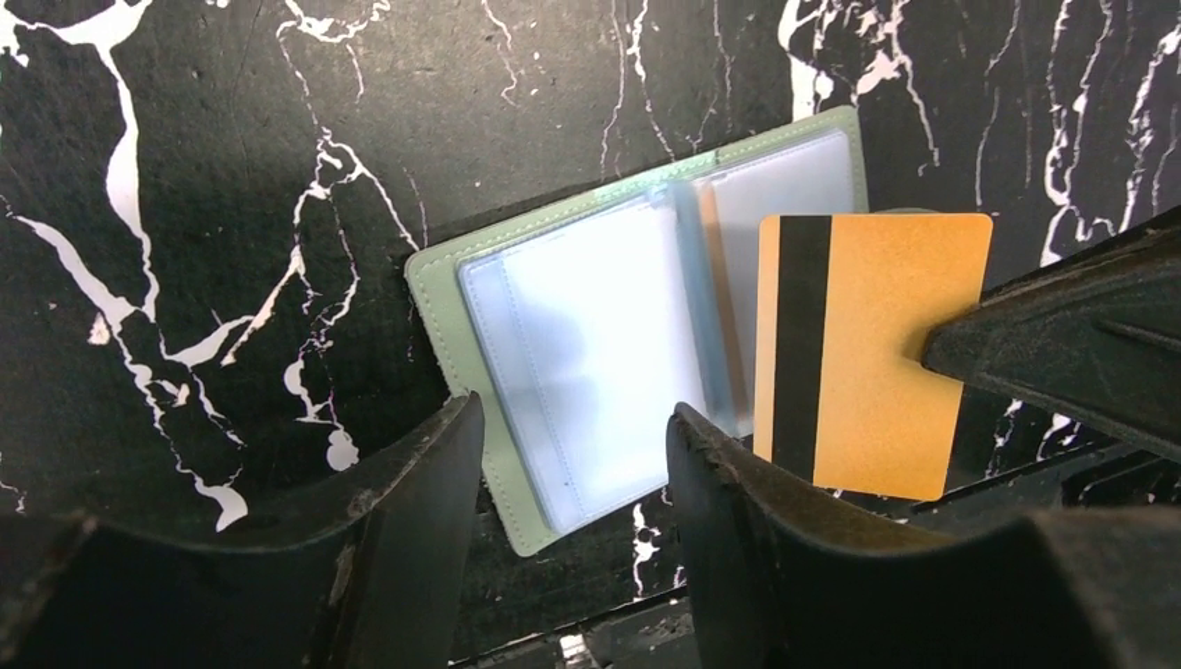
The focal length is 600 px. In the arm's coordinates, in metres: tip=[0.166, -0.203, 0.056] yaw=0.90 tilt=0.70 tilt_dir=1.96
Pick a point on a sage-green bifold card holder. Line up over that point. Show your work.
Sage-green bifold card holder: pixel (584, 300)
Where the gripper would land: (530, 372)
Offset right in the picture: about 0.017 m
Offset up in the picture: about 0.021 m
Picture right, in the arm's axes = (cos(yaw), sin(yaw)) = (cos(0.90), sin(0.90)) = (0.622, 0.783)
Picture up, in the arm's axes = (-sin(yaw), cos(yaw)) = (-0.783, 0.622)
Move = offset right * picture right + offset up * picture up = 0.017 * (0.622, 0.783) + 0.021 * (-0.783, 0.622) = (-0.006, 0.026) m
Target = tip + move = (0.166, -0.203) + (-0.006, 0.026) = (0.160, -0.177) m
Distance to move = sqrt((-0.006)^2 + 0.026^2) = 0.027 m
Already lined up (within 0.02 m)? 0.027 >= 0.02, so no
